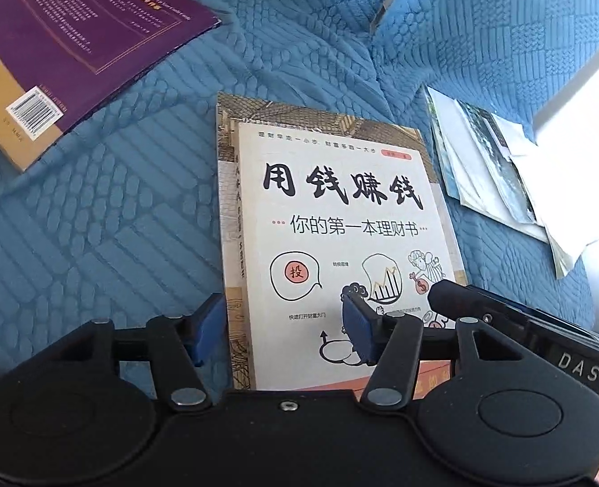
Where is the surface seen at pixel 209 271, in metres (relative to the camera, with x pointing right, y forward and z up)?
(-0.051, 0.184, -0.016)

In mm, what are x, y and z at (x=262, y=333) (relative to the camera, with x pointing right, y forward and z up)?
(-20, 178, -49)

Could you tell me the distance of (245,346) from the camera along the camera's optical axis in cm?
17.2

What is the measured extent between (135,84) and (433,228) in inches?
9.98

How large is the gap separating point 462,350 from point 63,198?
206 millimetres

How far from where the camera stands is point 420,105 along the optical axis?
1.106 ft

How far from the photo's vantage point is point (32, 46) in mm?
151

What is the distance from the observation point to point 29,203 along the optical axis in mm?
150

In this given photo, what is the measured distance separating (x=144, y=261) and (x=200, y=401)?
131 millimetres

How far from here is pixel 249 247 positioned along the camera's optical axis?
192 millimetres

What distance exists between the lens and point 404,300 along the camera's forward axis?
0.22 m

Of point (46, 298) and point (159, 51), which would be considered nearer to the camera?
point (46, 298)

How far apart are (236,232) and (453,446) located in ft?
0.55

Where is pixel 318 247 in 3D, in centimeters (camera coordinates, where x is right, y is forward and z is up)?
(1.2, 20.9, -0.2)

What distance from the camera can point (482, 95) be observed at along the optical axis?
1.405 ft

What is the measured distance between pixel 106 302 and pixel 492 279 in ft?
1.02

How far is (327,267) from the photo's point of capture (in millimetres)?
207

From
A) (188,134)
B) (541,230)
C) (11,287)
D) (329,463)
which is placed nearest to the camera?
(329,463)

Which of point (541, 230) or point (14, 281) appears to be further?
point (541, 230)

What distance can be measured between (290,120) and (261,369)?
175 mm

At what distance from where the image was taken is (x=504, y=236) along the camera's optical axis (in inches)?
12.34

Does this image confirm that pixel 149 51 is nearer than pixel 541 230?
Yes

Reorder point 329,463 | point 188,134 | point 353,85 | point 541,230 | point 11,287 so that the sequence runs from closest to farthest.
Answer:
1. point 329,463
2. point 11,287
3. point 188,134
4. point 353,85
5. point 541,230
